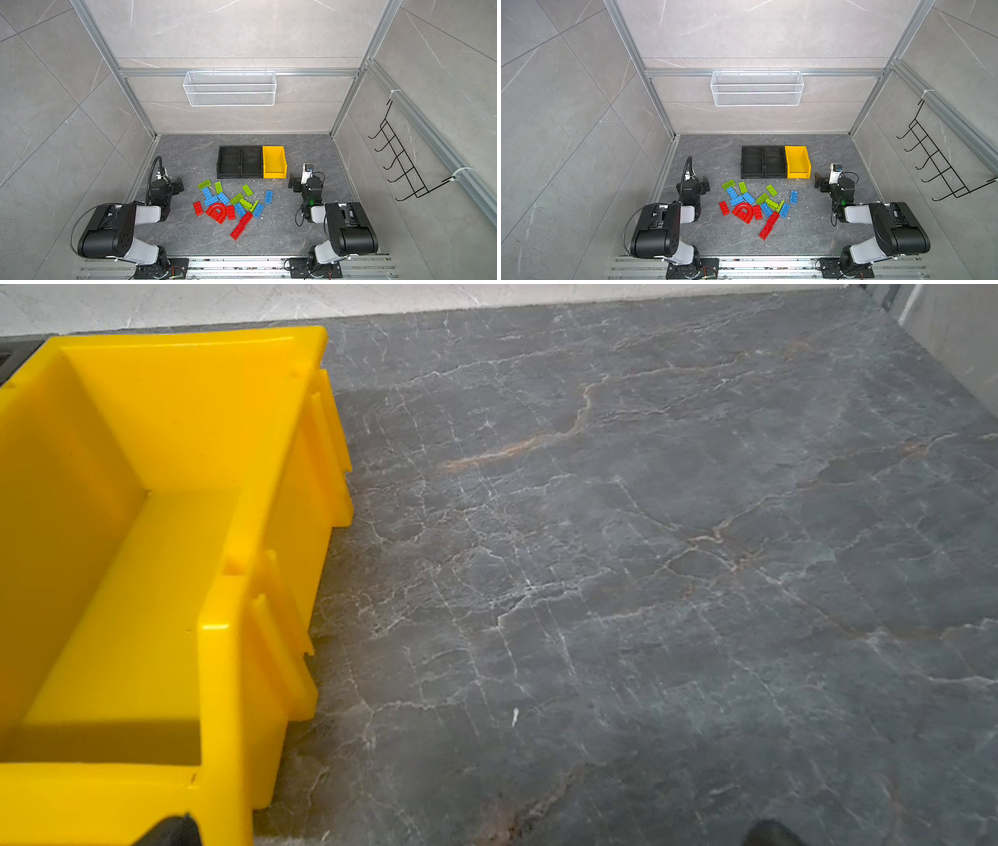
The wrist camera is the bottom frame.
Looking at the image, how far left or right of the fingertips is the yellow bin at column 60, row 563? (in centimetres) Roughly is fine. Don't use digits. Left sixteen centimetres.
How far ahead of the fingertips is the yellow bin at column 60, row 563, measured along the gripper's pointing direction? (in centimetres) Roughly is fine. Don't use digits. Twelve centimetres.
